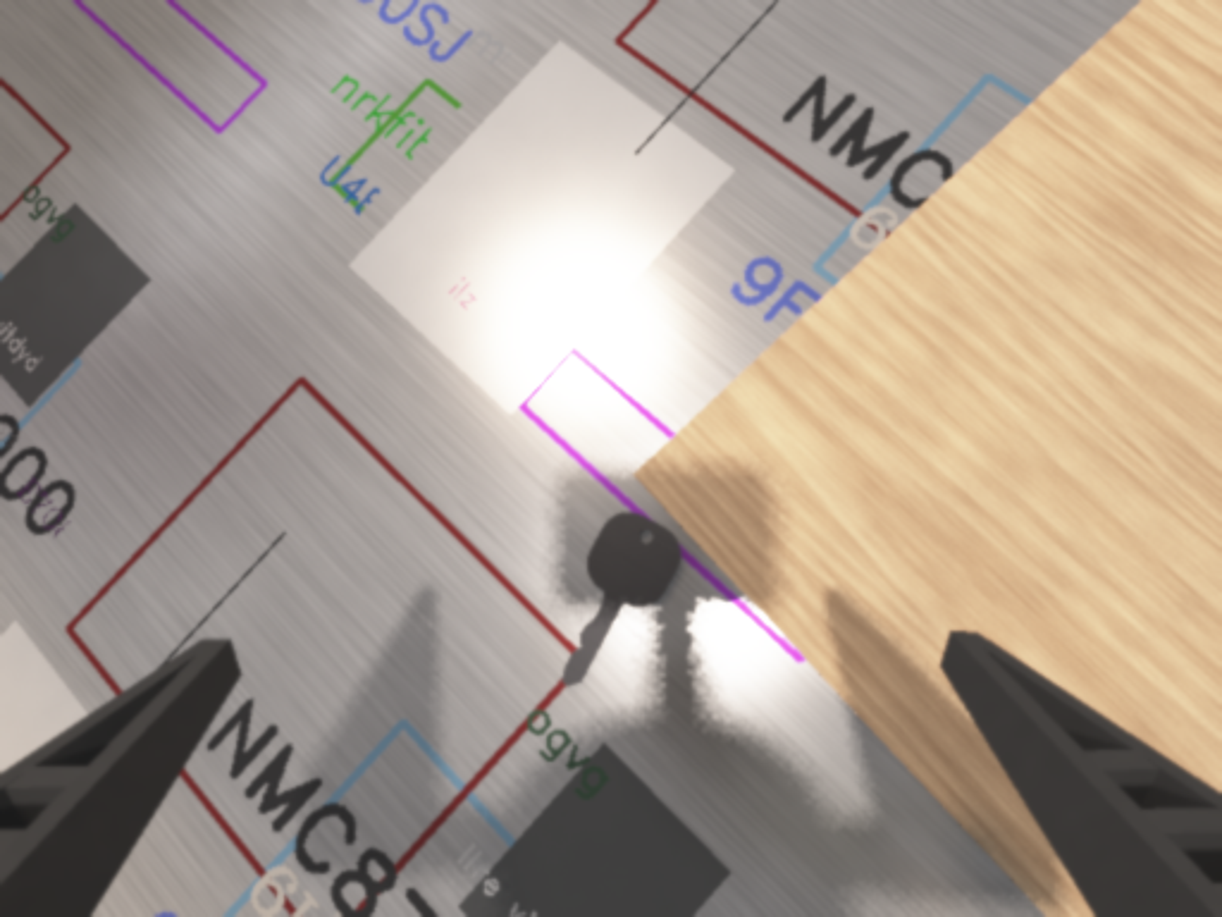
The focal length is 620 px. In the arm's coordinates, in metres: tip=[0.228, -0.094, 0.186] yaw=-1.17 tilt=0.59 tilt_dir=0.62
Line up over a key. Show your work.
Key: pixel (624, 579)
Going straight down, the gripper lands at: (639, 604)
Gap right in the image ≈ -0.004 m
Gap up in the image ≈ 0.007 m
Image right, in the arm's axes = (cos(yaw), sin(yaw)) = (cos(-1.17), sin(-1.17)) = (0.390, -0.921)
Image up, in the arm's axes = (-sin(yaw), cos(yaw)) = (0.921, 0.390)
Move = gap right × image right + gap up × image up = -0.004 × (0.390, -0.921) + 0.007 × (0.921, 0.390) = (0.005, 0.006) m
Goal = tip + move = (0.228, -0.094) + (0.005, 0.006) = (0.233, -0.088) m
Distance to move = √(0.005² + 0.006²) = 0.008 m
Lined up before moving (within 0.02 m)? 0.008 < 0.02, so yes
